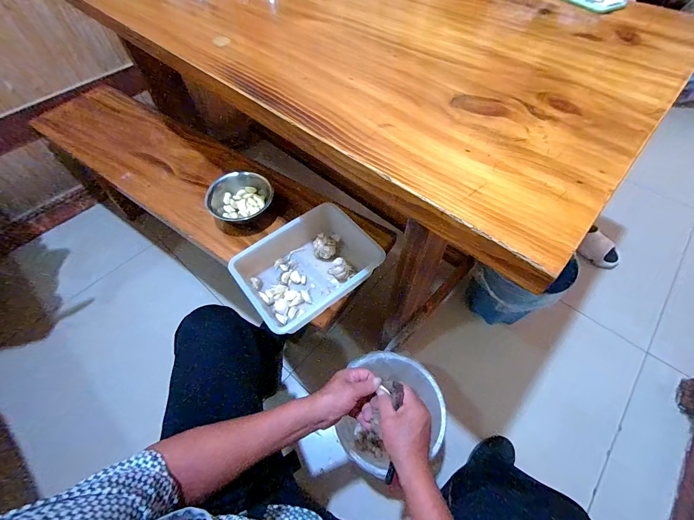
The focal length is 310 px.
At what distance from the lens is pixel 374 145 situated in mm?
401

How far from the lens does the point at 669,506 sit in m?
0.805

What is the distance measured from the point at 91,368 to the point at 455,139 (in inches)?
53.05

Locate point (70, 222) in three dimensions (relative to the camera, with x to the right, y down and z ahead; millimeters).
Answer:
(-1203, -164, 1329)

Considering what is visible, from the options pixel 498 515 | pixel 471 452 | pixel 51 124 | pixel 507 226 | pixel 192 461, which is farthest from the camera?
pixel 51 124

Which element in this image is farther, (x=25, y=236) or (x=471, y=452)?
(x=25, y=236)

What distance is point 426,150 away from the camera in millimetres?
392

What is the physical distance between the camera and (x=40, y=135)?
3.612 feet

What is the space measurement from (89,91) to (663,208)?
2.371 metres

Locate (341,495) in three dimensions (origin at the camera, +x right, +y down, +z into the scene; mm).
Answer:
(-13, 613, 793)

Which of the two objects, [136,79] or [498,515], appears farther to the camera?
[136,79]

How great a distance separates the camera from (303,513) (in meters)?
0.416

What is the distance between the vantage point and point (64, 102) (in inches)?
43.33

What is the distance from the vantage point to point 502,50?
21.57 inches

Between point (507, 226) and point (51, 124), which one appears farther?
point (51, 124)

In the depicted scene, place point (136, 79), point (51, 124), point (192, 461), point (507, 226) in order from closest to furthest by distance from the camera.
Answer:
point (507, 226)
point (192, 461)
point (51, 124)
point (136, 79)

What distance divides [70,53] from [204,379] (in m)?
1.400

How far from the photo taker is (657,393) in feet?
3.130

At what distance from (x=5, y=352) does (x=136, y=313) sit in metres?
0.357

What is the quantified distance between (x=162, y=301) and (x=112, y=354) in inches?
9.33

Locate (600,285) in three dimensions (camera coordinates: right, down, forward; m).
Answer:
(1.094, 0.110, 1.318)

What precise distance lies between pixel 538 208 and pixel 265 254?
519 mm

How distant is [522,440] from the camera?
0.939 metres
